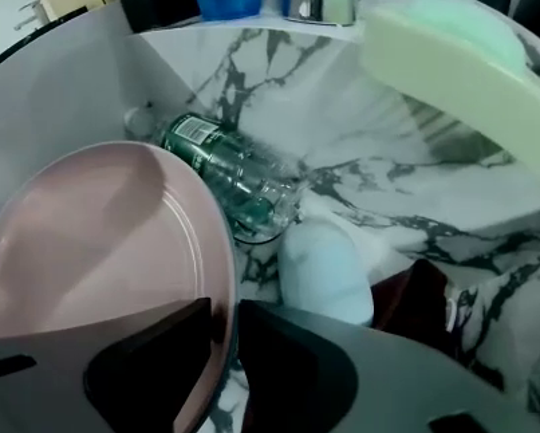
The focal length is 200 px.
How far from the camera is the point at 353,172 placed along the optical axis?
13.7 cm

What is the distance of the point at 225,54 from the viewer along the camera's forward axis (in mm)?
112

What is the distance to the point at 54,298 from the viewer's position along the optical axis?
0.353 ft

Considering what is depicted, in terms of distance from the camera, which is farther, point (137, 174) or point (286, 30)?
point (137, 174)

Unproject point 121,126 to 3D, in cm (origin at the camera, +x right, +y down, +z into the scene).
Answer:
(-18.2, -11.2, 19.2)

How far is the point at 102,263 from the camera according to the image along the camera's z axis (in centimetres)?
13.1

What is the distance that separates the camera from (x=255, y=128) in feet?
0.51

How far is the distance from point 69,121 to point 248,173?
204mm

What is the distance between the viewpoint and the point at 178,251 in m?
0.14

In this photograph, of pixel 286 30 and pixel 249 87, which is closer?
pixel 286 30

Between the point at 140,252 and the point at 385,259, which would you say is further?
the point at 385,259

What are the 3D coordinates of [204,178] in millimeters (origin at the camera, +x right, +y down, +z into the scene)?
(-47, -27, 137)

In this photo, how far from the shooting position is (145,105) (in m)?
0.20

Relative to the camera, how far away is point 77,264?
123 millimetres

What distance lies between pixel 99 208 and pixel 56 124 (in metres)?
0.11

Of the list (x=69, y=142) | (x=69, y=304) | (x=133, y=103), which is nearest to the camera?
(x=69, y=304)

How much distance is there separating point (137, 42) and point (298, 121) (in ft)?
0.61

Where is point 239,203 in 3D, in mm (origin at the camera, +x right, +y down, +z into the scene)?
(-23, -10, 153)

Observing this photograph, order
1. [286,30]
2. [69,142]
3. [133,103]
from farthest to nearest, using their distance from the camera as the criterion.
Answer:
[133,103]
[69,142]
[286,30]

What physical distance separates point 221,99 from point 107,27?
15.8cm

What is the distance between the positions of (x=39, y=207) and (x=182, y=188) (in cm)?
14.7

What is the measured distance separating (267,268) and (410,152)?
0.12 meters

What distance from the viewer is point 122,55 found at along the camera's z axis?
144mm
